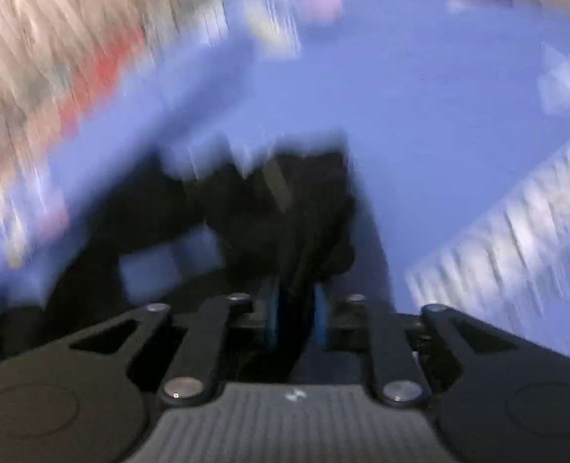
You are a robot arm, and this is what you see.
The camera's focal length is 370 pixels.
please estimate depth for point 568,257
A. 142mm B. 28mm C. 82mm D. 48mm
A.
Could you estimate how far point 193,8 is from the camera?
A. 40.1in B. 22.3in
A.
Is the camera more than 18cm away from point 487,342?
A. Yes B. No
B.
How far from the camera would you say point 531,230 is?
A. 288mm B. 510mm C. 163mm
C.
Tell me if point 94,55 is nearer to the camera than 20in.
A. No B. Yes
A.
